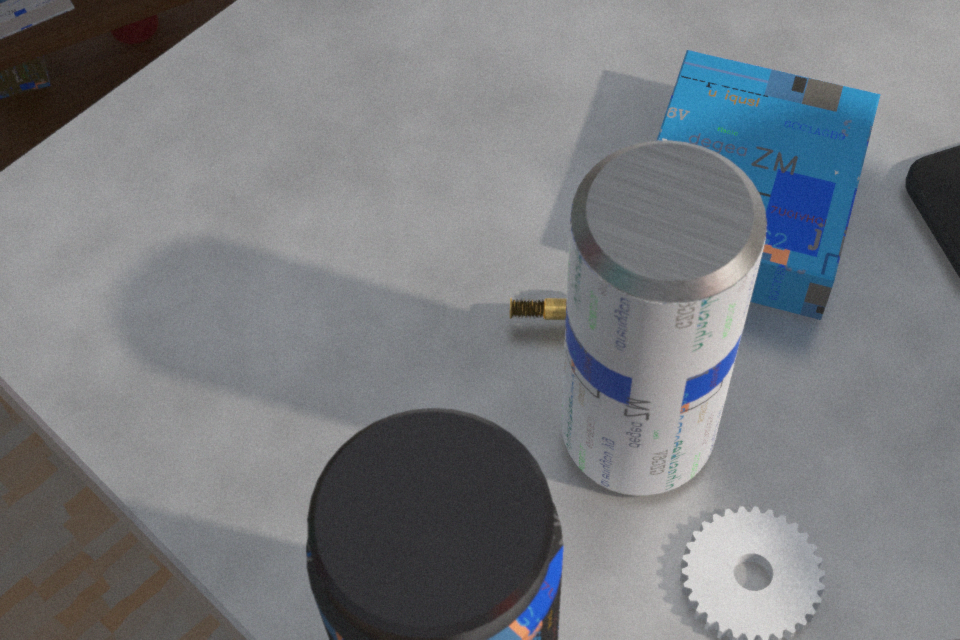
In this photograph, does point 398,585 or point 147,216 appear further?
point 147,216

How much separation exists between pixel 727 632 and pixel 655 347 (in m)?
0.116

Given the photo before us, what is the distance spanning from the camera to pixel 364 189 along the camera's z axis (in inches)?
22.44

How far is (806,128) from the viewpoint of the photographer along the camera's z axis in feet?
1.783

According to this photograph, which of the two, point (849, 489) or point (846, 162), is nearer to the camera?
point (849, 489)

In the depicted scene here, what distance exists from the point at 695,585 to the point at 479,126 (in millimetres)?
205

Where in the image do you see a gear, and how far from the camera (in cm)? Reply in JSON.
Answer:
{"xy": [765, 549], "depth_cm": 48.4}

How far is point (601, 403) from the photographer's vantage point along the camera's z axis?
0.451 metres

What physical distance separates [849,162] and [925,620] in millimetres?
164

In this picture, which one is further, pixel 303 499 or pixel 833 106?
pixel 833 106

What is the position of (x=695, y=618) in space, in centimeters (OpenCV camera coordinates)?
(7.0, 9.7, 48.0)

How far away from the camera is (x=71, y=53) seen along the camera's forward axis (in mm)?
1686

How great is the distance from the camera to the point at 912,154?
1.874 ft

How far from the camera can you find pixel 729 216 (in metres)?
0.398

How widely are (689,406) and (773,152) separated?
134 millimetres

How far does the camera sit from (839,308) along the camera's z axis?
537mm

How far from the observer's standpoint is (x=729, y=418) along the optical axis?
516mm

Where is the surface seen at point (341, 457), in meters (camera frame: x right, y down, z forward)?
(-0.034, 0.034, 0.363)
